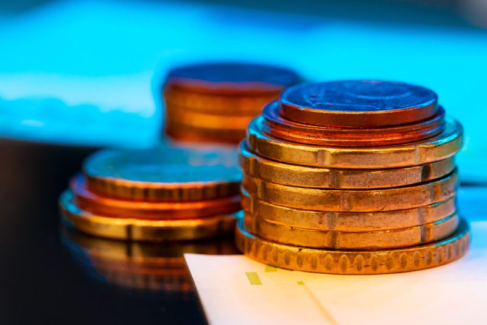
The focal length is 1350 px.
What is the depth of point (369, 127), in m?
0.139
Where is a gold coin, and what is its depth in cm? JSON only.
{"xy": [354, 257], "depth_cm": 14.0}
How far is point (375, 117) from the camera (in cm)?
13.8
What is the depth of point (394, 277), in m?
0.140
